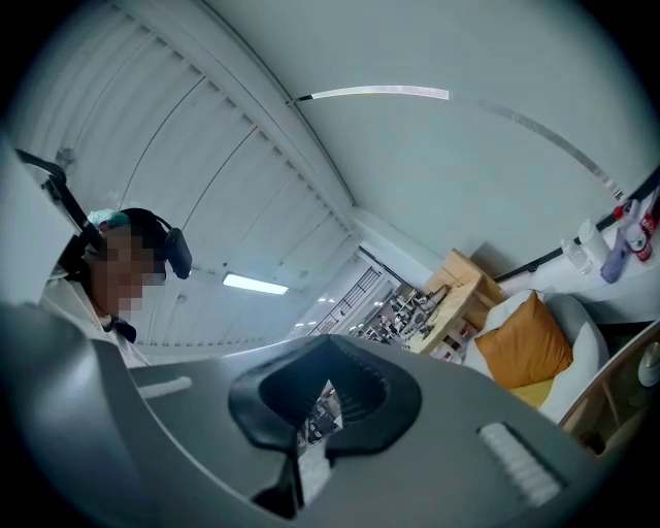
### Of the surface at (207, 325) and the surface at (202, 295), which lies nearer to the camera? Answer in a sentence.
In the comparison between the surface at (207, 325) and the surface at (202, 295), the closer to the camera is the surface at (202, 295).

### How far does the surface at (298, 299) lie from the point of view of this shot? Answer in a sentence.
The depth of the surface at (298, 299) is 3.78 m.

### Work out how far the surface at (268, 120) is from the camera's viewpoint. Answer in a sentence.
In this image, the depth of the surface at (268, 120) is roughly 1.12 m.

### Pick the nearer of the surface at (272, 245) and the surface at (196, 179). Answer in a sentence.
Comparing the surface at (272, 245) and the surface at (196, 179), the smaller distance from the camera belongs to the surface at (196, 179).

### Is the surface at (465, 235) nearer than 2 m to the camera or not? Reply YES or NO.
YES.

